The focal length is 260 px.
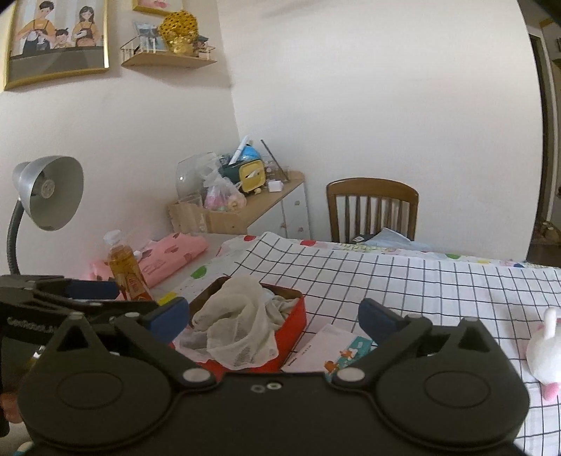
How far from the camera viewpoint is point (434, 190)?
3.434ft

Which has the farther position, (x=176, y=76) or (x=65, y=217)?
(x=176, y=76)

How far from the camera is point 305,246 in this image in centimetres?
68.7

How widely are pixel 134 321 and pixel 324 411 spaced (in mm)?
70

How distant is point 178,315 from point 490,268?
632 millimetres

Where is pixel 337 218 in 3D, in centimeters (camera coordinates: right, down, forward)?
(31.4, -10.4, 127.4)

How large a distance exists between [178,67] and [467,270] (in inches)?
49.36

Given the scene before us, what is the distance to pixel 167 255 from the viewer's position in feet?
2.406

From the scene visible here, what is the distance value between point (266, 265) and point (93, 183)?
0.606 metres

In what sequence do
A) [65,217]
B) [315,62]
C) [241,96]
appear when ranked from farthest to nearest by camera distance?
[241,96] → [315,62] → [65,217]

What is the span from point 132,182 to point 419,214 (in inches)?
49.16

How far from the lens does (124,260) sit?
1.607ft

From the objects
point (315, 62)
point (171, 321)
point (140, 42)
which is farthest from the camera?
point (315, 62)

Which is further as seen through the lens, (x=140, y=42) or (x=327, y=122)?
(x=327, y=122)

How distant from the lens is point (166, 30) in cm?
70.0

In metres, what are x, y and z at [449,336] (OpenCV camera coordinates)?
(0.060, 0.033, 0.070)

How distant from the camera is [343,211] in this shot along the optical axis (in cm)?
127.0

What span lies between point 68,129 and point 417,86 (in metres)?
1.333

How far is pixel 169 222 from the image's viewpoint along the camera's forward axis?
981 millimetres

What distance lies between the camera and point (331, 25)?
0.890 meters

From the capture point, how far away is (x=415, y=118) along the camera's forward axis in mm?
948

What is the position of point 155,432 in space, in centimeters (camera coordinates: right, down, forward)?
(-2.3, 3.7, 3.6)

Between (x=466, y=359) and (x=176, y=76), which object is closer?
(x=466, y=359)
